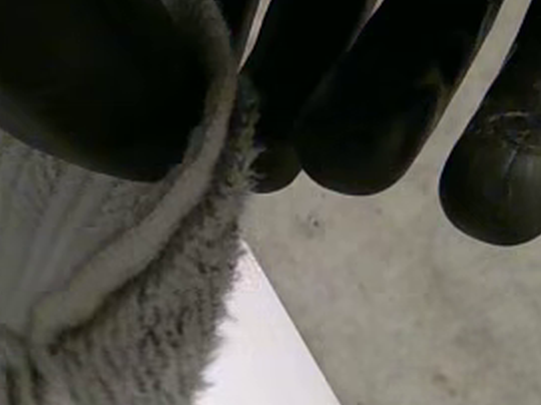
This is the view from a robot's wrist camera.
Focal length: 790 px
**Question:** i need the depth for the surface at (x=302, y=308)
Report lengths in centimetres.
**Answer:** 83.9 cm

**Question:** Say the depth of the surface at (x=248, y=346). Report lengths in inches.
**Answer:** 28.4 in

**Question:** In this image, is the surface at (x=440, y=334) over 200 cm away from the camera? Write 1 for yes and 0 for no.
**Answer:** 0

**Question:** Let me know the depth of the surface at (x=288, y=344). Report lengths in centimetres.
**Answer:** 79.8 cm

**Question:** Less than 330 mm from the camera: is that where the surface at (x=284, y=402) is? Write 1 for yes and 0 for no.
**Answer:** 0

